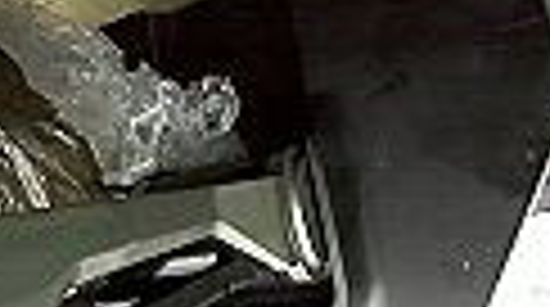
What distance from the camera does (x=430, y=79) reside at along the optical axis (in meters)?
0.39

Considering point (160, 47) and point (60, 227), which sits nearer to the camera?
point (60, 227)

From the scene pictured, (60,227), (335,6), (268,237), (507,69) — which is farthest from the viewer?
(335,6)

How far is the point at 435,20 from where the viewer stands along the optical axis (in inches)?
15.52

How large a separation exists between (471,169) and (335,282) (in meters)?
0.16

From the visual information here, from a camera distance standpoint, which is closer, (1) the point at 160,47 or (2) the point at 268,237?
(2) the point at 268,237

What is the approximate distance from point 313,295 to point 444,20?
0.29 metres

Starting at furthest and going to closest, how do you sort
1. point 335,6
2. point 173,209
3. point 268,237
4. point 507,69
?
point 335,6 → point 507,69 → point 268,237 → point 173,209

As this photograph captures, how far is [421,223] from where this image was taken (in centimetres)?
38.2

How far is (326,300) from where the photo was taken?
0.38 meters

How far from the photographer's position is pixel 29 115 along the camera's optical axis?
329 millimetres

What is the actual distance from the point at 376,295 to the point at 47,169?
311 mm

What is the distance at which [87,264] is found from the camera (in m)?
0.17

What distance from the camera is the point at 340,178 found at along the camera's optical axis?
41.0cm

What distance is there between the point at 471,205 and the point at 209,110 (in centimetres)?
27.0

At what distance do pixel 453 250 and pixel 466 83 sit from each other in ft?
0.51

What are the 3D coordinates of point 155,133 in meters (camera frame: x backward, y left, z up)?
(-0.399, 0.117, 0.020)

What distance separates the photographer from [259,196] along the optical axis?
1.064 ft

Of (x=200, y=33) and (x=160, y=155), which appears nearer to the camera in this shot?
(x=160, y=155)

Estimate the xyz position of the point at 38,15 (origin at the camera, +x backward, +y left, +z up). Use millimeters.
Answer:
(-380, 221, 129)

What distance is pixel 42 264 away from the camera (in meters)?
0.16

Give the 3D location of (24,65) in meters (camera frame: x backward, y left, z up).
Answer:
(-0.359, 0.221, 0.078)

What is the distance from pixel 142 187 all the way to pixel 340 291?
0.708 feet
